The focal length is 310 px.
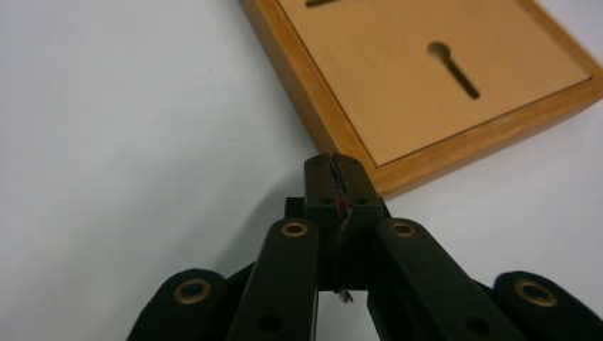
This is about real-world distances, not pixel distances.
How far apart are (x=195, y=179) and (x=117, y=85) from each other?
0.191ft

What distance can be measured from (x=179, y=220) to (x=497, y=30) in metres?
0.156

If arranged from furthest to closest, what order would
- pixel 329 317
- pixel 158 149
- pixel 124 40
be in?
pixel 124 40, pixel 158 149, pixel 329 317

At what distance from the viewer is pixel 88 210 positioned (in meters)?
0.111

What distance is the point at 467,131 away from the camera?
0.380ft

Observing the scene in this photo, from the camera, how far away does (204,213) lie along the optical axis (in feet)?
0.372

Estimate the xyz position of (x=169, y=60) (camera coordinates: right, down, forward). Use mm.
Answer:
(-60, -50, 140)

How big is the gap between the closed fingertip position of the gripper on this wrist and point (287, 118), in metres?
0.038

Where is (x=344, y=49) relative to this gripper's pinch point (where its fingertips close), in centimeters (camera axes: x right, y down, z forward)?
(0.6, -5.3, 0.1)

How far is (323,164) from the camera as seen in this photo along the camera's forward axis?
0.290ft

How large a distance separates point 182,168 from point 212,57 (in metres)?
0.057

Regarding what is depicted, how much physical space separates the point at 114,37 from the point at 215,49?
0.048 metres

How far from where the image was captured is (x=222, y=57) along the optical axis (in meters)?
0.143

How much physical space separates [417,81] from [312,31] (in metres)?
0.046

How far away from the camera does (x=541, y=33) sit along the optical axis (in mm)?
137

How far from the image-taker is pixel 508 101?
12.1 cm

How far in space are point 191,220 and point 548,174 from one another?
14.6 cm

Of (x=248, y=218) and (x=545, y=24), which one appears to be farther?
(x=545, y=24)

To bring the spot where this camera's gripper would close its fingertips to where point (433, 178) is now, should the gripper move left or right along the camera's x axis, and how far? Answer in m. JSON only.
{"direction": "right", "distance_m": 0.041}

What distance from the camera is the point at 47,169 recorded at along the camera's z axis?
0.116 meters

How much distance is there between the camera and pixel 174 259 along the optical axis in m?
0.106

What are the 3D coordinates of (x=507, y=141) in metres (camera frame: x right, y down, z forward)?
(0.081, -0.012, 0.120)

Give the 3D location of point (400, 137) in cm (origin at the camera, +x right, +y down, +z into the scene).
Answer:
(3.6, -1.2, 11.2)

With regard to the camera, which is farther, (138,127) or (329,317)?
(138,127)

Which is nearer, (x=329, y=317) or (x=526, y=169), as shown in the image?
(x=329, y=317)

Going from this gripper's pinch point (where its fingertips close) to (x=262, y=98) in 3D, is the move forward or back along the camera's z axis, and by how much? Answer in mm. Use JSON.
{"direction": "forward", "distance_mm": 22}

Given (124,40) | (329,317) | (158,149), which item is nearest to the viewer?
(329,317)
